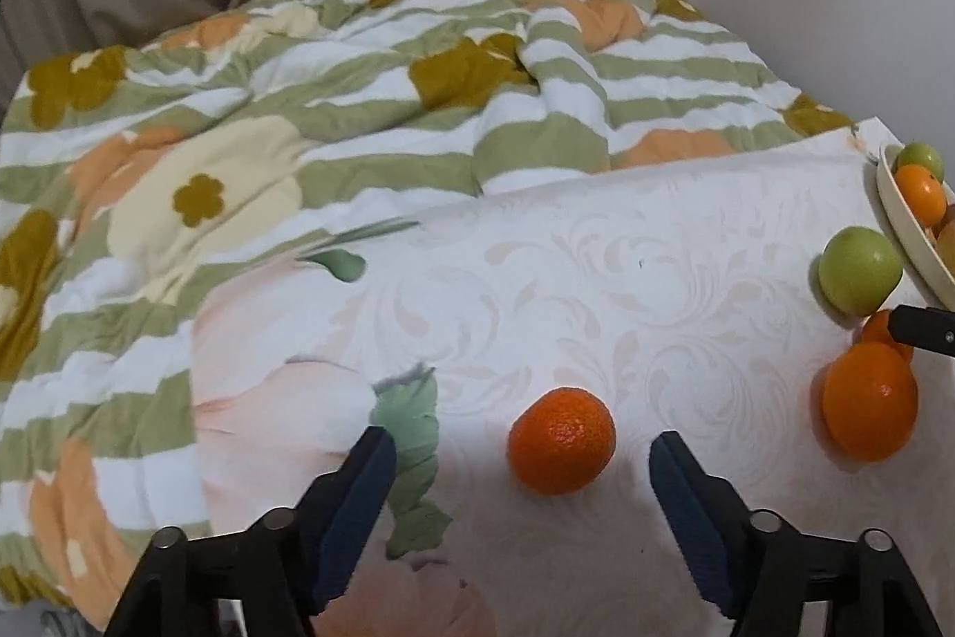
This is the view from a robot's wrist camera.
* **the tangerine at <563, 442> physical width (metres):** 0.035
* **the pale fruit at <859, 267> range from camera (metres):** 0.167
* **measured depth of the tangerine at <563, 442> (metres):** 0.121
